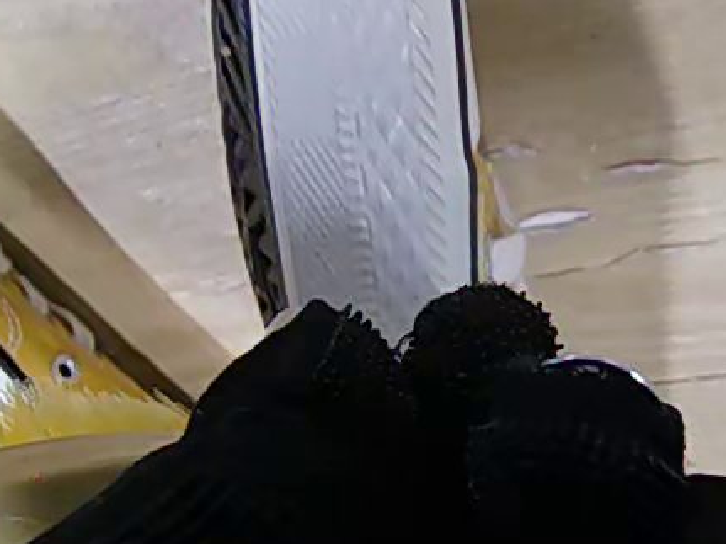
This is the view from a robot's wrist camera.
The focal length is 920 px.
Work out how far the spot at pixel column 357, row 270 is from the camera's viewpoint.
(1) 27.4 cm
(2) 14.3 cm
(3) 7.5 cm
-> 2
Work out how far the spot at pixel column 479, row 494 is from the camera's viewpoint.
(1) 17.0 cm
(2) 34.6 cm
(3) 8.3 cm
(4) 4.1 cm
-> 3
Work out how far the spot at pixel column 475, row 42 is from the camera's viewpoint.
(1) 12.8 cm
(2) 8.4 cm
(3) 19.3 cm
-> 3
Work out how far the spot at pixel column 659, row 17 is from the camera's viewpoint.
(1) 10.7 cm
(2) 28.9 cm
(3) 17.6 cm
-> 3
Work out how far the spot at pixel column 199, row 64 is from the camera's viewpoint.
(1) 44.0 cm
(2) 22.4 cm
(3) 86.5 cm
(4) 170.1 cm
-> 2
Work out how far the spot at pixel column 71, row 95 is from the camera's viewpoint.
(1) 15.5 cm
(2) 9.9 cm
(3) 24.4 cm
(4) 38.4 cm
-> 3
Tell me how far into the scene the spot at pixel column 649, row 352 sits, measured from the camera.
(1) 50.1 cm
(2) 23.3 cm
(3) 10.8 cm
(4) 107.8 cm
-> 2
